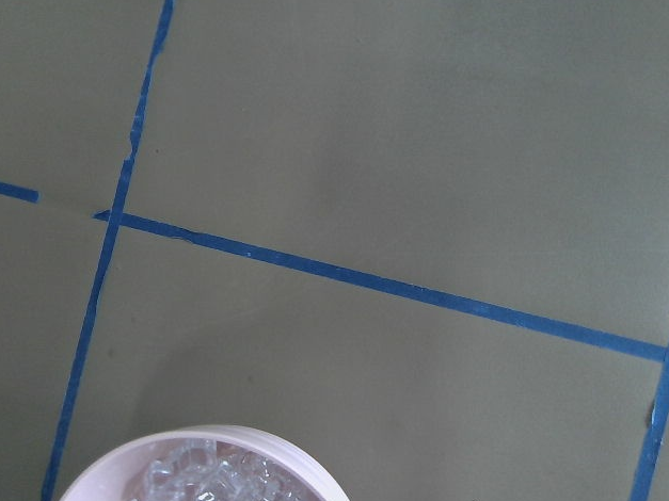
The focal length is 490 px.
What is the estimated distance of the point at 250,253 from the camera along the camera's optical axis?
364mm

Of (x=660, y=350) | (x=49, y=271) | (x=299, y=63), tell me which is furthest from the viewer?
(x=49, y=271)

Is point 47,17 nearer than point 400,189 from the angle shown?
No

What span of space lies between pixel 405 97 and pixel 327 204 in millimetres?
93

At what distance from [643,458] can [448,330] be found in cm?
14.4

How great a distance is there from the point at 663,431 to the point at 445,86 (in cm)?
26.5

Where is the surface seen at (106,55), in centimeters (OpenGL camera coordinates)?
(-18.2, 15.5, -39.3)

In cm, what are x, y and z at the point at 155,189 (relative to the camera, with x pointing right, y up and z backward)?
(-13.8, 4.7, -38.0)

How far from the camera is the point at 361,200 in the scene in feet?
1.149

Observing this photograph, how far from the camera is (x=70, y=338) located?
389 millimetres

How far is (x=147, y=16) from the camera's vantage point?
38.8cm

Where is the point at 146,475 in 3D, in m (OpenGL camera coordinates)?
(-0.123, -0.148, -0.324)

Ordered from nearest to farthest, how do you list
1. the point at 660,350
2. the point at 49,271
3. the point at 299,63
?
the point at 660,350
the point at 299,63
the point at 49,271

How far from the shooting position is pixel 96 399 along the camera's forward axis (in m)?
0.382

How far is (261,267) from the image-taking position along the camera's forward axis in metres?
0.362

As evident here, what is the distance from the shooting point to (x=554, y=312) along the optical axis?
0.324m

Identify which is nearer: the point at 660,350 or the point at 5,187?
the point at 660,350

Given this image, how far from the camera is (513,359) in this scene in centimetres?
32.7

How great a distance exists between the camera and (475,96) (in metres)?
0.339

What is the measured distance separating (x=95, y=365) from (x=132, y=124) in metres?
0.190

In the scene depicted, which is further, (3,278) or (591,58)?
(3,278)

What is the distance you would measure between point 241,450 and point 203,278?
0.125 meters

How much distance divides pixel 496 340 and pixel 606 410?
80 mm
